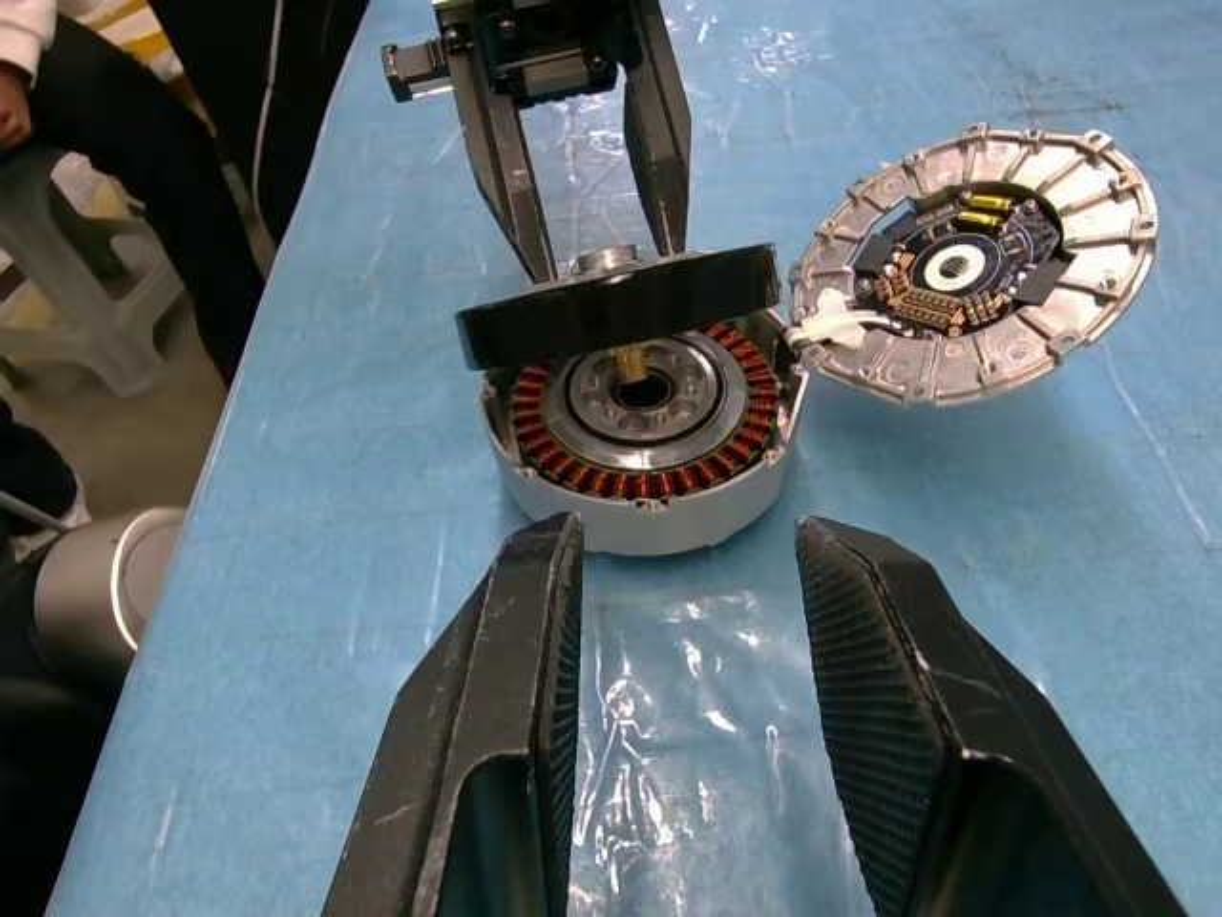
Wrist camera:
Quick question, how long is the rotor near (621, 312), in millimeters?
68 mm
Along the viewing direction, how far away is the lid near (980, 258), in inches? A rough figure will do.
8 in
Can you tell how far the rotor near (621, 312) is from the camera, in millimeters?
148 mm
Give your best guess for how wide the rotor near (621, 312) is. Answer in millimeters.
15 mm
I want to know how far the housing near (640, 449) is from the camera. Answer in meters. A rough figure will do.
0.20 m
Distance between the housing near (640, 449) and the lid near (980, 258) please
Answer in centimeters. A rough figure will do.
10 cm
